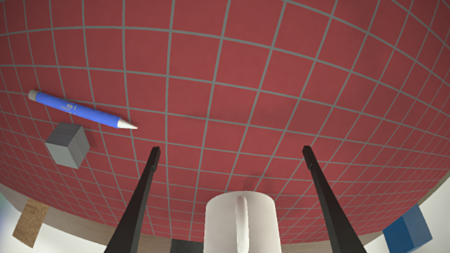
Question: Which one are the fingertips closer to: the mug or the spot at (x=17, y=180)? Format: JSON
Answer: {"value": "mug"}

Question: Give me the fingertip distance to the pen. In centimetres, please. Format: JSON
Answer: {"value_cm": 12.9}

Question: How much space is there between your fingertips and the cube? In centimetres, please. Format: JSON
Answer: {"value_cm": 14.0}

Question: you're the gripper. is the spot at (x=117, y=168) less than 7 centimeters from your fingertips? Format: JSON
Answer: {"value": false}

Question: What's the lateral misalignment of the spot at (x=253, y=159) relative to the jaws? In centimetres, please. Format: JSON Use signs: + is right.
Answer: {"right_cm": 2.2}

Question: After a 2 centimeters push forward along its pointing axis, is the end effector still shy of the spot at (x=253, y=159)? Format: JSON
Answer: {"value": true}

